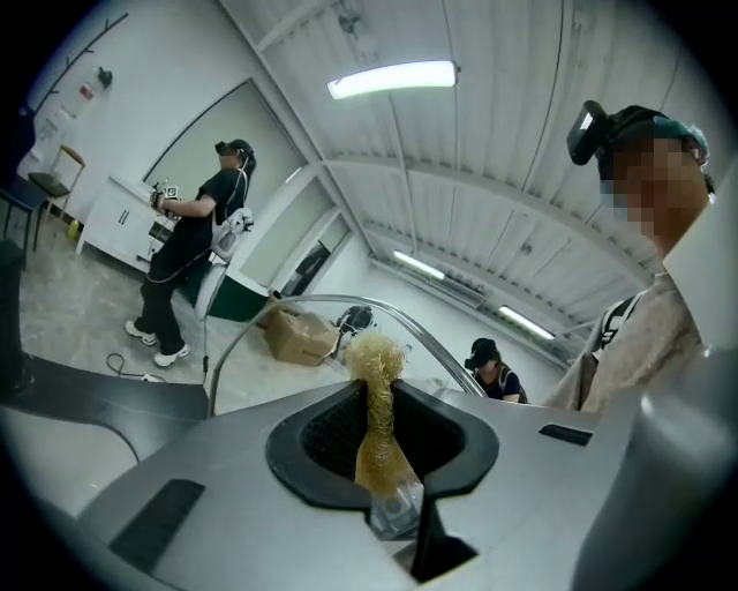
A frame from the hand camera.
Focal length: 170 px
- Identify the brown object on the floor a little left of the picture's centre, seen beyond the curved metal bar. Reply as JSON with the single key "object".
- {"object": "cardboard box"}
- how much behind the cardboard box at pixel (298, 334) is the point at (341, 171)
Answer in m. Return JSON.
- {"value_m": 0.63}
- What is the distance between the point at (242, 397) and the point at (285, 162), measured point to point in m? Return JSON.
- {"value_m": 3.11}
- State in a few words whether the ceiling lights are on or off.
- They are on.
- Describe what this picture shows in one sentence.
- A fisheye view of a white room where three people wear gear on their heads, with a frizzy yellowish object in front of a dark-rimmed opening in a grey surface in the foreground.
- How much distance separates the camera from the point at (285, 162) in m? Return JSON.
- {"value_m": 2.16}
